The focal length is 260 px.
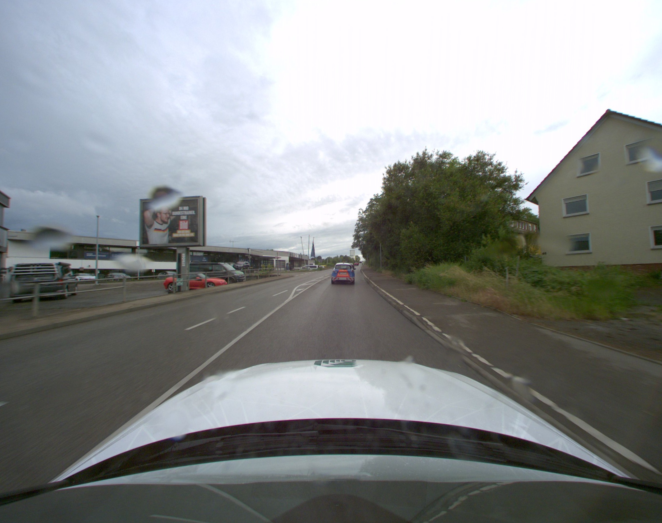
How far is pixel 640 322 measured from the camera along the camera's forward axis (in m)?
6.19

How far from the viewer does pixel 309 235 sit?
1968 inches

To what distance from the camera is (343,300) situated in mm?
10397

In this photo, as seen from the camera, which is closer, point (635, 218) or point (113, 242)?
point (635, 218)

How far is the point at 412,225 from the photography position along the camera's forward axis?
17811mm

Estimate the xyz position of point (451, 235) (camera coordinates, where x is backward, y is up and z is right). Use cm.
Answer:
(-1689, 169, 796)

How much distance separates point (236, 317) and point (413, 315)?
4944mm

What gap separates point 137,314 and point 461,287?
1115 centimetres

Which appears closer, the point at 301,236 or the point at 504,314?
the point at 504,314

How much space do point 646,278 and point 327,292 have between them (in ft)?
55.9

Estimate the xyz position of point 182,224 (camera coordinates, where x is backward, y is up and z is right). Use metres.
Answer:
(-14.60, 2.07, -8.45)

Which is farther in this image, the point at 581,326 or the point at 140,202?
the point at 140,202

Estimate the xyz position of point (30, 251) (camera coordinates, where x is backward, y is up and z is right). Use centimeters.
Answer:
(-3358, 133, -3927)

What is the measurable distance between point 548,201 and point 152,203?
27451mm

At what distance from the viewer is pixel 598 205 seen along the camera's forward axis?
17372 millimetres

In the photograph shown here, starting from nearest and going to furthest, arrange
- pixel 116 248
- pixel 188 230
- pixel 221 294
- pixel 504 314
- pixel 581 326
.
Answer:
pixel 581 326 → pixel 504 314 → pixel 221 294 → pixel 188 230 → pixel 116 248

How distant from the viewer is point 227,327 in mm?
6108

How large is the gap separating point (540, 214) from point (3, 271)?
37134 mm

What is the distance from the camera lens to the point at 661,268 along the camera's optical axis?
15196 mm

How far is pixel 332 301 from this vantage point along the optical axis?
396 inches

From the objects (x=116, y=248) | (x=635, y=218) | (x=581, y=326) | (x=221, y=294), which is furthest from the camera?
(x=116, y=248)

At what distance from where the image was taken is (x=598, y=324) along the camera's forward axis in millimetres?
5836

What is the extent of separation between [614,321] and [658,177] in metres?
16.6
